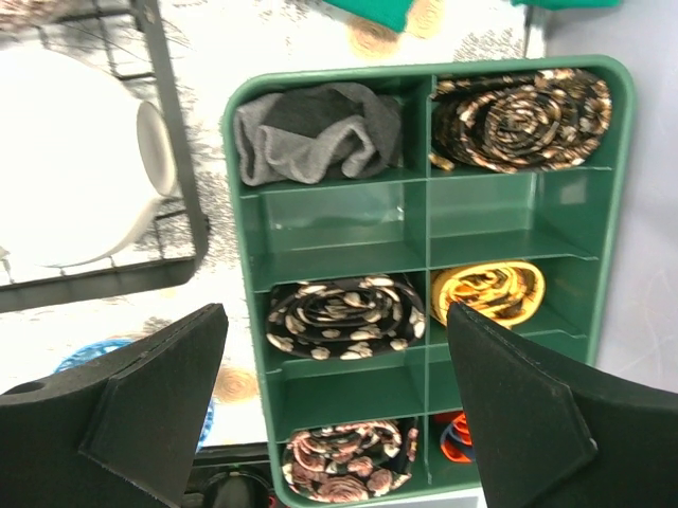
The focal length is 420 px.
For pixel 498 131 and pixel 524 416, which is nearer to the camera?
pixel 524 416

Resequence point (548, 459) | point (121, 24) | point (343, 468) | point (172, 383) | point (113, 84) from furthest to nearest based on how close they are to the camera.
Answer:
point (343, 468) → point (121, 24) → point (113, 84) → point (172, 383) → point (548, 459)

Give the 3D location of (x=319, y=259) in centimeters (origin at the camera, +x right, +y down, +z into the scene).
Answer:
(-1.5, 0.1, 30.8)

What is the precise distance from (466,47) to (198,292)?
0.28m

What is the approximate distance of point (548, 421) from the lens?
0.08 meters

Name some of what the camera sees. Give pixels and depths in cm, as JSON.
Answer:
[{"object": "green compartmented plastic tray", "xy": [424, 237], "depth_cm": 27.4}]

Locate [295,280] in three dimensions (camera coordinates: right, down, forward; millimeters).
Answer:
(-29, 14, 269)

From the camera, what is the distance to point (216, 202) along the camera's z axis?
0.32 metres

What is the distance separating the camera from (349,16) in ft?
0.93

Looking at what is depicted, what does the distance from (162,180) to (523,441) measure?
0.22 metres

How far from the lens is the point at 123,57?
27.5 centimetres

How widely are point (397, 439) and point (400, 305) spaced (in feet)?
0.36

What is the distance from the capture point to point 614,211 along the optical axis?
25.9cm

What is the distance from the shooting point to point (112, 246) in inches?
8.88

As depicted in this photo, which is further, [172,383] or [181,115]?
[181,115]

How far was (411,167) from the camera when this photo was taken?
0.914 ft

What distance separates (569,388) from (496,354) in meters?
0.03

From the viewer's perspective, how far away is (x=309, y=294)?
0.30 metres
